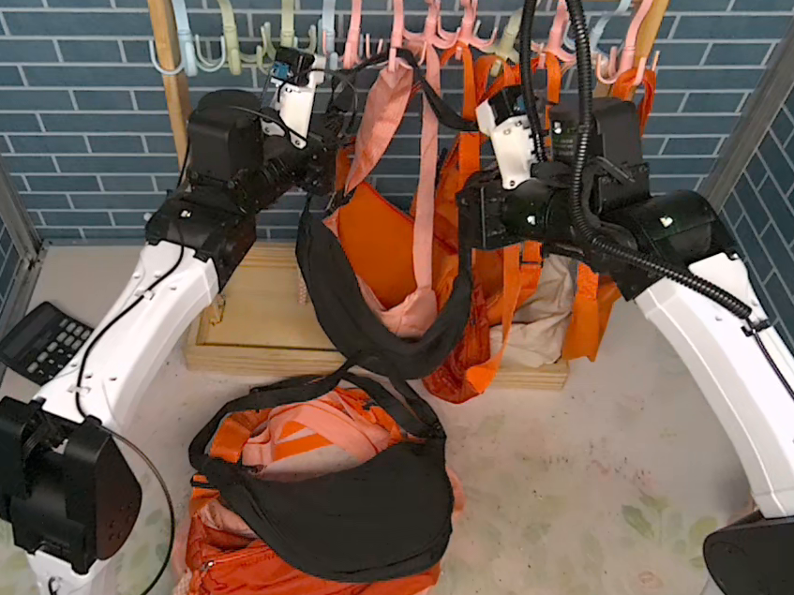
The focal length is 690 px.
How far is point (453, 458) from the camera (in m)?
0.969
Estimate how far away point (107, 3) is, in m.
0.928
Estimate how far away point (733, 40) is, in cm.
97.5
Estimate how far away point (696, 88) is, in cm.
103.7
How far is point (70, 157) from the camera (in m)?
1.131
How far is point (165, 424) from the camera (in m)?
1.015
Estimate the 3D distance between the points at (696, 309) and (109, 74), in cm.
85.5
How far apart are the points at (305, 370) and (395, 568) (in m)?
0.378
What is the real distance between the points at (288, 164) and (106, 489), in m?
0.360
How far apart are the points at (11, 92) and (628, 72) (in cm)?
84.7
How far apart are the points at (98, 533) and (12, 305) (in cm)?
81.5
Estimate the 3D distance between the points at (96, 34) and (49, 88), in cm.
12.7
